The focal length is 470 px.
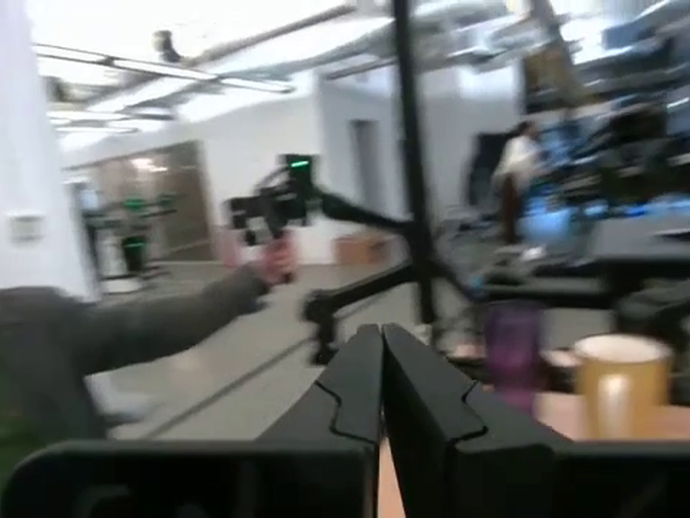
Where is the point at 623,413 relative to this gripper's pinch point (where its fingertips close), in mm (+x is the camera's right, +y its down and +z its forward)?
(300, 153, 405)

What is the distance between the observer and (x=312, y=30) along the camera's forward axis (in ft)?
16.582

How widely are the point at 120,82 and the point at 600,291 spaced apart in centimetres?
555.6

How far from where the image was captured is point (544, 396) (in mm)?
699

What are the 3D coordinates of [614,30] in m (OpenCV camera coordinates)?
(2.692, -2.272, 4.624)

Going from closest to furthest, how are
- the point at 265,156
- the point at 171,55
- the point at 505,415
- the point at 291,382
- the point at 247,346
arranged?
the point at 505,415, the point at 291,382, the point at 247,346, the point at 171,55, the point at 265,156

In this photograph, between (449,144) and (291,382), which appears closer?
(291,382)

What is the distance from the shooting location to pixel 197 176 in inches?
223.06

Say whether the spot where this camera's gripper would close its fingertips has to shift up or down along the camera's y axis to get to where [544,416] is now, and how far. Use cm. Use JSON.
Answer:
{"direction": "down", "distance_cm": 19.9}

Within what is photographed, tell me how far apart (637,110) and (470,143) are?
15.629ft

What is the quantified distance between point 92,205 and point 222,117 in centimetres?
179.9

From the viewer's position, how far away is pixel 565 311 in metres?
1.193

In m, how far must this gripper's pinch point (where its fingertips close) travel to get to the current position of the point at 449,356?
0.840

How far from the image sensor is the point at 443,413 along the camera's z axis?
65 millimetres

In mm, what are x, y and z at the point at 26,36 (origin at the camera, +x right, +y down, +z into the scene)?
(-1804, -1259, 2606)

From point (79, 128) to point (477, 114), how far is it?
4417 millimetres

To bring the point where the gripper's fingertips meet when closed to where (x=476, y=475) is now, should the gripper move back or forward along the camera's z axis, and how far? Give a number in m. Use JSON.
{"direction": "back", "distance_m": 0.056}

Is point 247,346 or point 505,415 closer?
point 505,415

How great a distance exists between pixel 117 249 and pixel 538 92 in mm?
4849

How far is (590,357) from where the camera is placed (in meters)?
0.535

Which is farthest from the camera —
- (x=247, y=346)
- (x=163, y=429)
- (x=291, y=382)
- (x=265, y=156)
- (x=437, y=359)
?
(x=265, y=156)

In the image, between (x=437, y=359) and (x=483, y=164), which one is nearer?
(x=437, y=359)

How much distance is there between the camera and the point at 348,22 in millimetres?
5051

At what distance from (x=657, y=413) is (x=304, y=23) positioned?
5144 mm

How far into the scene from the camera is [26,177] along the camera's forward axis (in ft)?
8.582

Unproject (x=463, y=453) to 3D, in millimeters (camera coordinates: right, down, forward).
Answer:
(15, 24, 57)

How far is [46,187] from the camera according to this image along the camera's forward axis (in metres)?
2.707
